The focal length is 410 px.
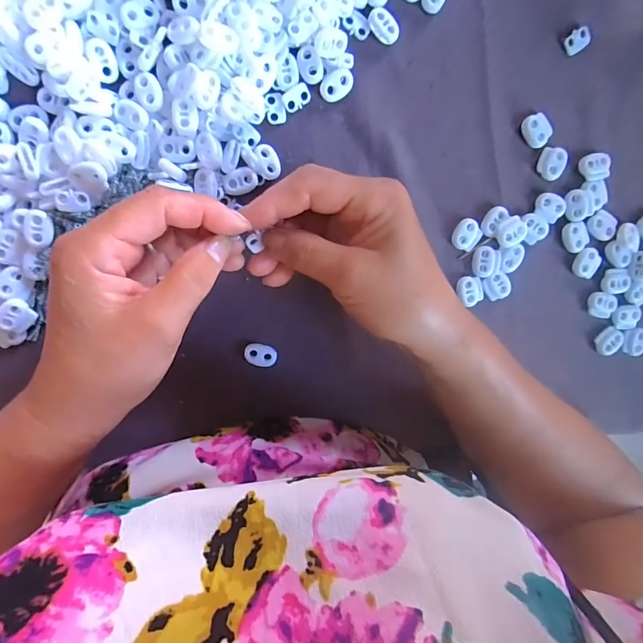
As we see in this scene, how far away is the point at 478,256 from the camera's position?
0.295 meters

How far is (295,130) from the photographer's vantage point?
0.902ft

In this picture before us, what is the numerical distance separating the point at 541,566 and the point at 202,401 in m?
0.225

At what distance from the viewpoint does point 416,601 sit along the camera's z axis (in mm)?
161

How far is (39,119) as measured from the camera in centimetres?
24.7

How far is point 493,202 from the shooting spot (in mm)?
292

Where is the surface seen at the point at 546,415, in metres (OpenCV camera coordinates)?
(0.143, 0.060, 0.260)

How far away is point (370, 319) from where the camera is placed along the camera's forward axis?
8.44 inches

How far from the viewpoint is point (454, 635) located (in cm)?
15.2

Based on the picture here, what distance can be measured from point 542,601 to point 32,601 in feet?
0.616

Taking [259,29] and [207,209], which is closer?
[207,209]

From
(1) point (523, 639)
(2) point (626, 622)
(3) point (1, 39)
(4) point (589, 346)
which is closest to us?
(1) point (523, 639)

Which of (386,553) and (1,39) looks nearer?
(386,553)

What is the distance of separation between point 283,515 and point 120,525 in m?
0.067

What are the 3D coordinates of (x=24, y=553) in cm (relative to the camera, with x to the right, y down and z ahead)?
(-11.5, 9.0, 15.9)

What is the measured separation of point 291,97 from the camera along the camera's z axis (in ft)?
0.872

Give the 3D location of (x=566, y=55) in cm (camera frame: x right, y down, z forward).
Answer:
(17.1, -18.5, 28.5)

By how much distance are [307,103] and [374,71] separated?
0.049 meters

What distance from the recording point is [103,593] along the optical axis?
0.488ft

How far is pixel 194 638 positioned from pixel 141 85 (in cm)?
28.3

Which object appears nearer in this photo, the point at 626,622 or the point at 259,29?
the point at 626,622

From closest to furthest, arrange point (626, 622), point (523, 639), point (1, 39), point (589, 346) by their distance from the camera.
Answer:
1. point (523, 639)
2. point (626, 622)
3. point (1, 39)
4. point (589, 346)

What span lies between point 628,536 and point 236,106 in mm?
354
